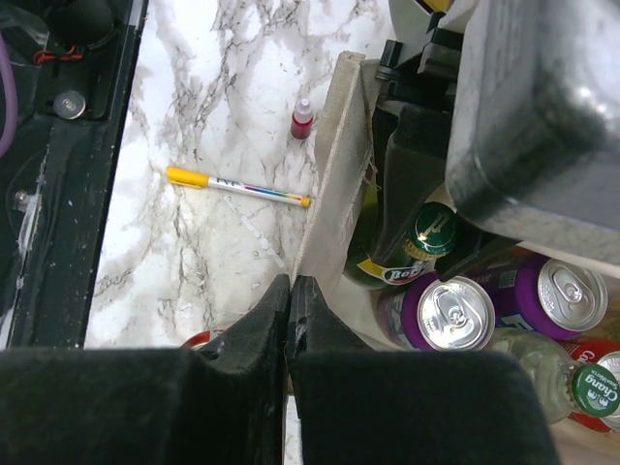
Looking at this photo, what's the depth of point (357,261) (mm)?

251 mm

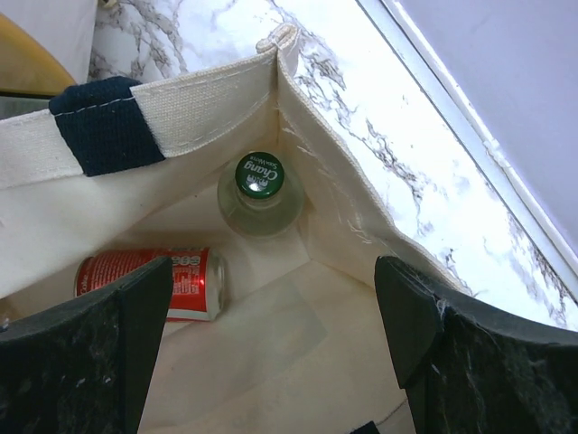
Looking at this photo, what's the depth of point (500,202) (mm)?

384 mm

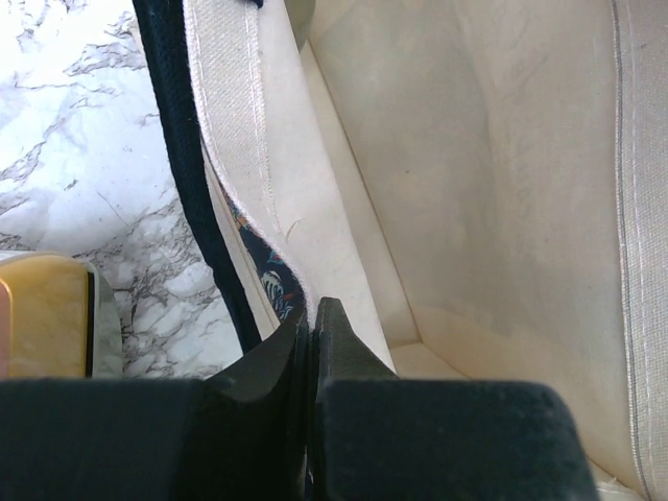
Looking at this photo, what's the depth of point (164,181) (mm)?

309 mm

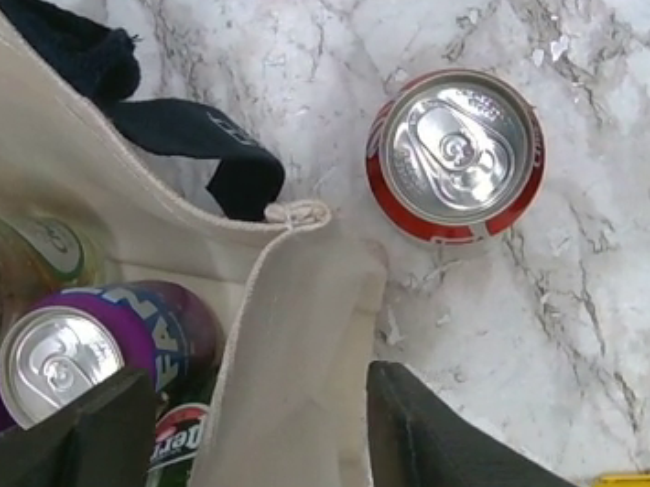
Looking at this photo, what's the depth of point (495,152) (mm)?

256 mm

